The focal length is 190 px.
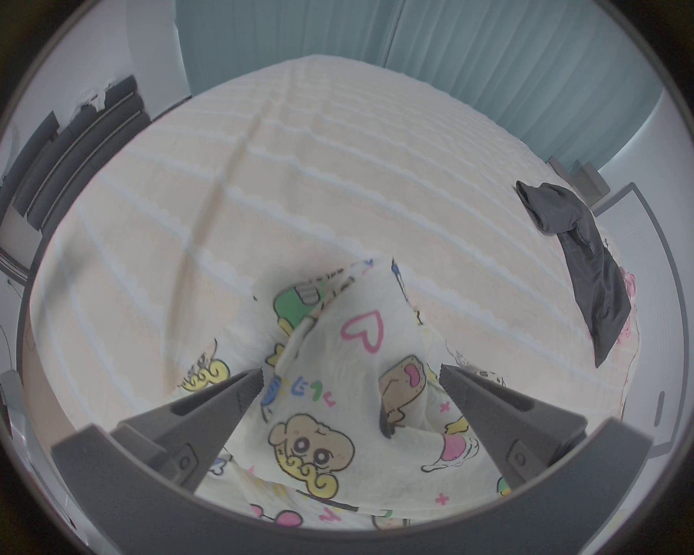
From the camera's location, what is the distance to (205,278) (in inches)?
5.44

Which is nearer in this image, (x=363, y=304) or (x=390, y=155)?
(x=363, y=304)

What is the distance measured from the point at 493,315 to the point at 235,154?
379mm

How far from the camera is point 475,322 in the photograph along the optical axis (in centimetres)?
17.1

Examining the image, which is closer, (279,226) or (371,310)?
(371,310)

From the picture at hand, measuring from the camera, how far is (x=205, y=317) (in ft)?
0.419

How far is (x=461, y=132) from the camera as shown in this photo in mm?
371

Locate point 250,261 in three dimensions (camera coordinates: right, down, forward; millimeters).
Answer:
(-84, -15, 153)

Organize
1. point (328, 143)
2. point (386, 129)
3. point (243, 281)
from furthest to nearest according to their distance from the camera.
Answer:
point (386, 129)
point (328, 143)
point (243, 281)

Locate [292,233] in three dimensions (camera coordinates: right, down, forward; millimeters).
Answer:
(-51, -41, 170)

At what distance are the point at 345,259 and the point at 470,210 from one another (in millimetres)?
215

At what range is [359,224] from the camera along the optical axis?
7.36 inches

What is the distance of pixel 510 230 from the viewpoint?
24.5 cm

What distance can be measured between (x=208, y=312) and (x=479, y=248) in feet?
1.002

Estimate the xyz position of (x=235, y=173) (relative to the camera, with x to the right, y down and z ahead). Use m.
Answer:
(-0.133, -0.124, 0.186)

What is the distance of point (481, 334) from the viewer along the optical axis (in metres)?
0.167

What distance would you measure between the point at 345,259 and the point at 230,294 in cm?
10.5

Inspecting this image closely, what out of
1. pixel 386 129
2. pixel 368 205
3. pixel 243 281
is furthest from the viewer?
pixel 386 129

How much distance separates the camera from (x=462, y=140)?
34.9 cm

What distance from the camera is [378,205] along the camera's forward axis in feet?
0.662

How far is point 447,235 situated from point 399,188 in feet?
0.277

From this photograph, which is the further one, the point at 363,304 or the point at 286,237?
the point at 286,237

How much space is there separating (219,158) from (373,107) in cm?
34.4
